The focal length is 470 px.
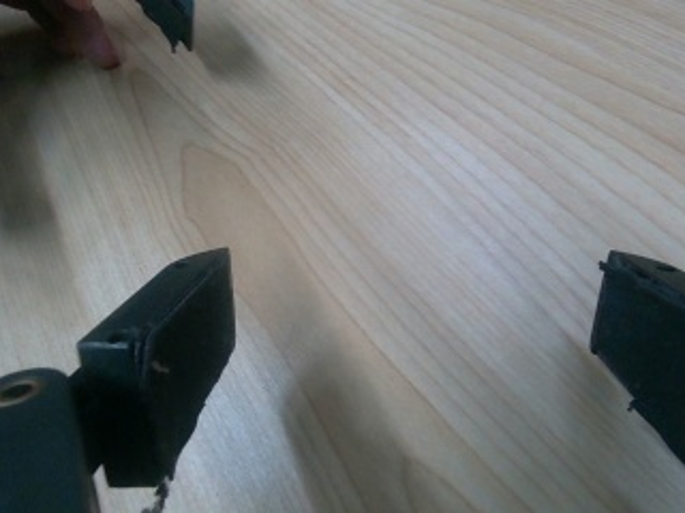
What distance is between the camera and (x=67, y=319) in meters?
0.139

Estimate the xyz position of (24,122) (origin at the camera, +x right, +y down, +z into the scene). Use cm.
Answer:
(-12.8, -5.4, 19.4)

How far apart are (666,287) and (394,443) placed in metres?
0.063

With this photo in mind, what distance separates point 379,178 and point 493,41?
2.85 inches

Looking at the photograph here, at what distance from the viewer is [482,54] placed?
162mm

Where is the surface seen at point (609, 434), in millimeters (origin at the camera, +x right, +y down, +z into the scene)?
(56, 38, 94)

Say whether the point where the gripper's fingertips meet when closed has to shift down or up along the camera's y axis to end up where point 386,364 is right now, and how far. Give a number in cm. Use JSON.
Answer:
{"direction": "down", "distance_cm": 2.0}

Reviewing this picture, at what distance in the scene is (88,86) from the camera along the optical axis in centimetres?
19.9

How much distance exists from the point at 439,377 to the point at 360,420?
0.021m

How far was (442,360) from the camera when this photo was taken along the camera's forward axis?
0.110 meters

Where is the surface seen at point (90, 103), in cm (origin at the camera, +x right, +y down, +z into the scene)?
(-10.1, -6.2, 19.2)

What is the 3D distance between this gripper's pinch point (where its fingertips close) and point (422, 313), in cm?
1.1

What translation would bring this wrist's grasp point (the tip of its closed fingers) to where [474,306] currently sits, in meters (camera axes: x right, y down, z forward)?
(0.018, 0.006, 0.003)

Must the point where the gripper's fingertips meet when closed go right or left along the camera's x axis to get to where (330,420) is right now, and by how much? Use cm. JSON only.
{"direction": "left", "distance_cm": 1.8}

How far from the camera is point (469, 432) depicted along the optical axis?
0.100 m

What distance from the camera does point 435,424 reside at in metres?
0.103

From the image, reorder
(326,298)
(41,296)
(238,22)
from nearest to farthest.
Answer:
(326,298), (41,296), (238,22)

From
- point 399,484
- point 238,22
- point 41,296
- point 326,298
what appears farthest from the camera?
point 238,22

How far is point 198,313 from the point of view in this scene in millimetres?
78

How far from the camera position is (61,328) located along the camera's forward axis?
0.138 m

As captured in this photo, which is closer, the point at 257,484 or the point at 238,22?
the point at 257,484

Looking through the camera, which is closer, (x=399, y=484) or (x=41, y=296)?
(x=399, y=484)

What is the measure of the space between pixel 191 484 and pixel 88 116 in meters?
0.149

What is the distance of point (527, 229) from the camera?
12.3 cm

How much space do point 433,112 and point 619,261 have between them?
8.7 centimetres

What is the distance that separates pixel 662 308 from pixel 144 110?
18.2 cm
